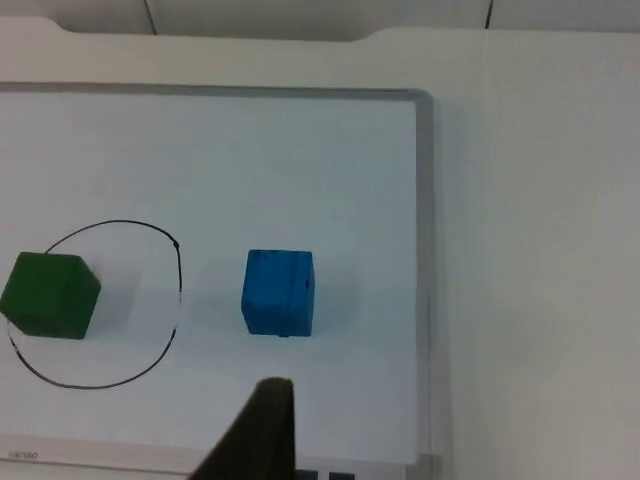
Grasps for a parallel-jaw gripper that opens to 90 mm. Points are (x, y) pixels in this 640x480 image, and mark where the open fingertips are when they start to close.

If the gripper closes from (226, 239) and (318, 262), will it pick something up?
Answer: No

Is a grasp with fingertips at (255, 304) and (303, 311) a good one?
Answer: No

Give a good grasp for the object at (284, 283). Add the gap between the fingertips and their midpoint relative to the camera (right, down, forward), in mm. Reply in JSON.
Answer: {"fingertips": [[236, 294], [326, 299]], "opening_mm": 70, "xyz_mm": [-29, 31, 471]}

